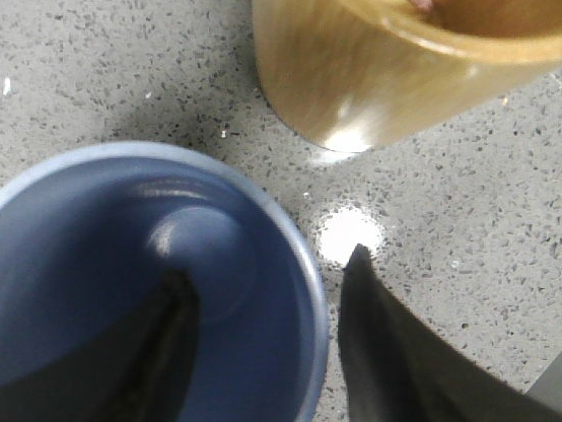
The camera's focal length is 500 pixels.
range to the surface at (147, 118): 20 cm
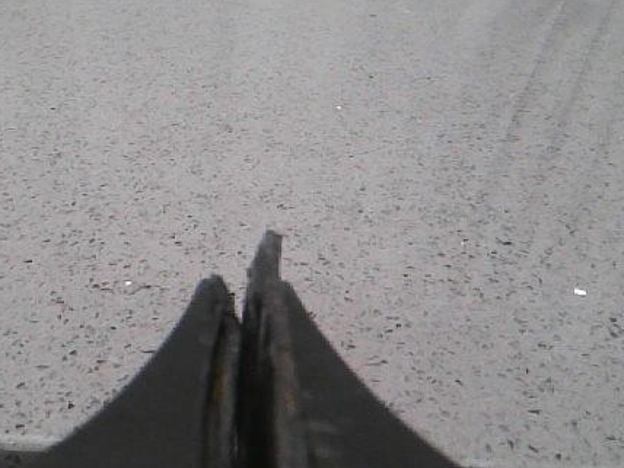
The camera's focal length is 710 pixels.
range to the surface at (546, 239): 30 cm
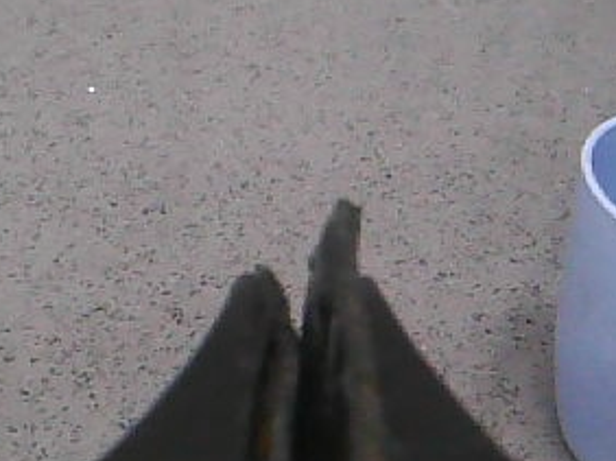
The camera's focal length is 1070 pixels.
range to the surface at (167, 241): 43 cm
